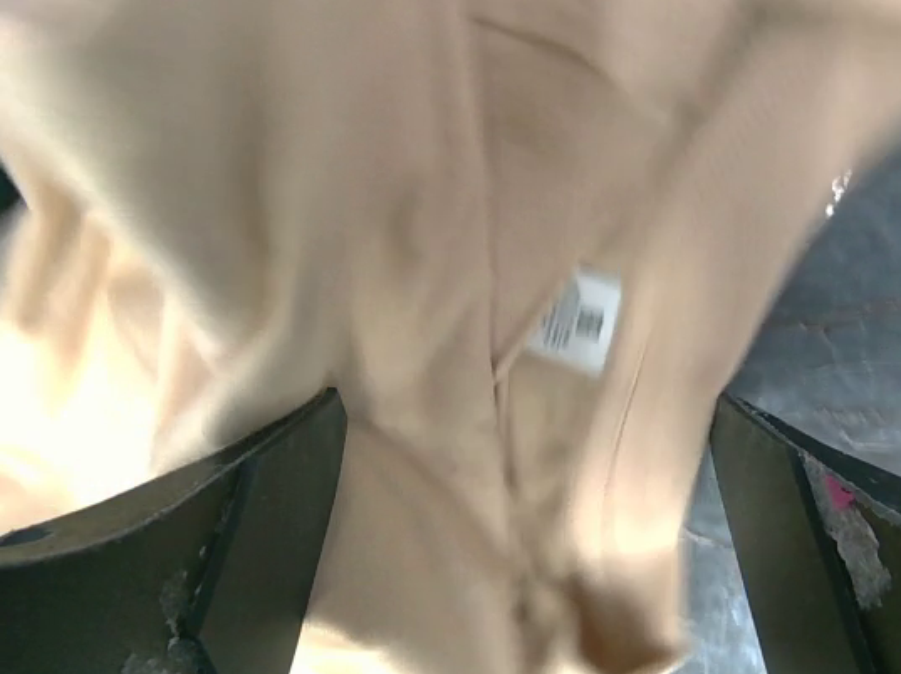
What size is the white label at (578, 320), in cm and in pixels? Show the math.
Actual size ≈ 2.4 cm
Edges: (563, 362), (595, 274)
Size in pixels = √((595 − 563)² + (362 − 274)²) = 94 px
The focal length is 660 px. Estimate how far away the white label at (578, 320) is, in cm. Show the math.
Distance from the camera = focal length × actual size ÷ size in pixels = 660 × 2.4 ÷ 94 = 16.9 cm
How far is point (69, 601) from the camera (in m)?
0.061
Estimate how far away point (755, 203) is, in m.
0.142
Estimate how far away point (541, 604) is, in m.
0.180
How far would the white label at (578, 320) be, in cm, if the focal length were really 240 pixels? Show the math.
Distance from the camera = focal length × actual size ÷ size in pixels = 240 × 2.4 ÷ 94 = 6.1 cm
